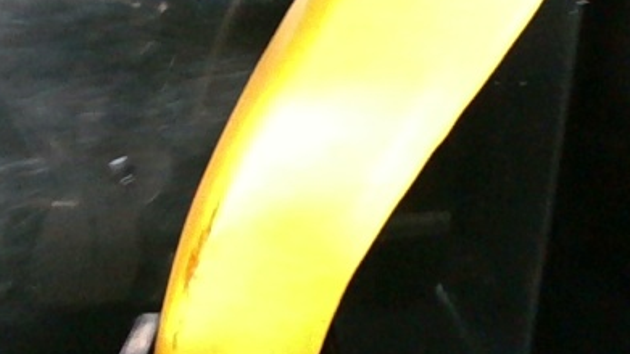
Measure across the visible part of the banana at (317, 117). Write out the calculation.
True size ≈ 3.5 cm
Edge pixels: (250, 82), (418, 170)
Size in pixels = √((418 - 250)² + (170 - 82)²) = 190 px
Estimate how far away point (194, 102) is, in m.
0.197
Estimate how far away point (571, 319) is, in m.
0.212
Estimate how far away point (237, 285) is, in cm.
11.5
